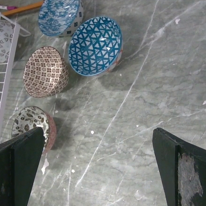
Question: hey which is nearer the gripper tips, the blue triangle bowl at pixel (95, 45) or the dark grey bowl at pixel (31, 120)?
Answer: the blue triangle bowl

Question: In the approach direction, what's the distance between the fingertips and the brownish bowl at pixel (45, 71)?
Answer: about 270 millimeters

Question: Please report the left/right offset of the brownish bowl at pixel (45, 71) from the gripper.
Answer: left 142 millimeters

